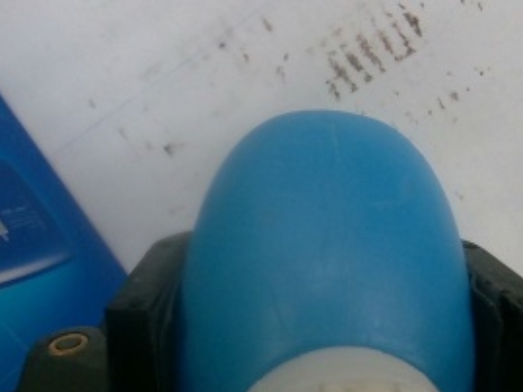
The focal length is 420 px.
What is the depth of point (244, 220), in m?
0.08
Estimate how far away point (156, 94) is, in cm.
27.9
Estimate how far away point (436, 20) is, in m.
0.27
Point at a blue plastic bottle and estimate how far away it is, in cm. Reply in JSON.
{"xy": [325, 266], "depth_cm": 7.4}
